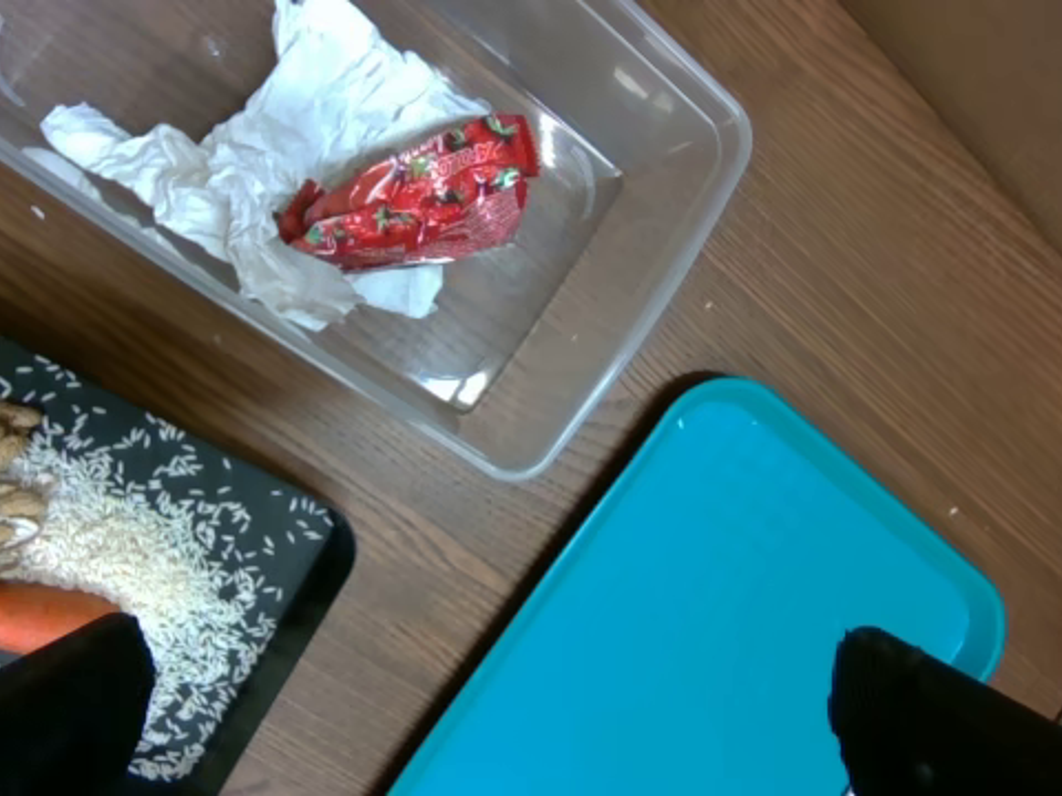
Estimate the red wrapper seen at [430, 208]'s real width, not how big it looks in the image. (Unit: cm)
4.7 centimeters
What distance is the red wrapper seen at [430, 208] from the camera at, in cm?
30.8 centimeters
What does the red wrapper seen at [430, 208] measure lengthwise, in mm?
116 millimeters
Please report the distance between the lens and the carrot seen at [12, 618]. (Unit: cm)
32.0 centimeters
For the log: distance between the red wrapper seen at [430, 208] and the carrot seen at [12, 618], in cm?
26.2 centimeters
